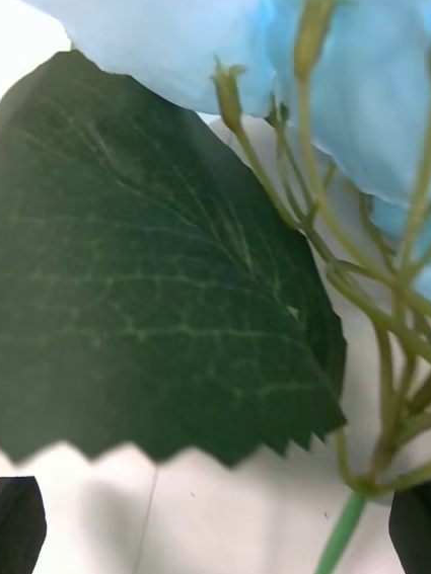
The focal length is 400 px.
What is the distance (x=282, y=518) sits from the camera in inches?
4.46

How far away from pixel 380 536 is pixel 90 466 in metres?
0.088

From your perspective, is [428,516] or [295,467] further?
[295,467]

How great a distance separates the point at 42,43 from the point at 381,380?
0.141 meters

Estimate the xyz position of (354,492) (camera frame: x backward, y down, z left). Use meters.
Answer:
(-0.108, 0.056, -0.038)

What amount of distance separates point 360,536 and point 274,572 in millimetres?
28

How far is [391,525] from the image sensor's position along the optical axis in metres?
0.101

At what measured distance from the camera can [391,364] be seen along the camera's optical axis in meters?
0.102

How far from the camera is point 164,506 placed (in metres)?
0.122

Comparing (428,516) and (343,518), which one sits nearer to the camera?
(428,516)

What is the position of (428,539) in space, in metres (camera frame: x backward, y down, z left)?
(-0.081, 0.052, -0.044)

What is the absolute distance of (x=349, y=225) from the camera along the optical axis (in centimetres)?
10.0

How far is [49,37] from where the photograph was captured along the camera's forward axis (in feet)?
0.400

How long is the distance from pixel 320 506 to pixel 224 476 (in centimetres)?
2.8

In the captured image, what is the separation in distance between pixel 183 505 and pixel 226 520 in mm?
14

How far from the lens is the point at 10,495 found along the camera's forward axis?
0.087 metres

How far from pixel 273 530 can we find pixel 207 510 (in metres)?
0.020

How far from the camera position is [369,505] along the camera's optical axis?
0.107 meters

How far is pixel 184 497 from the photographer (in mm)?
120

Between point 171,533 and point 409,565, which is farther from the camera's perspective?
point 171,533

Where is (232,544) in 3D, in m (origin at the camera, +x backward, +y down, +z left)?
(-0.117, 0.077, -0.005)
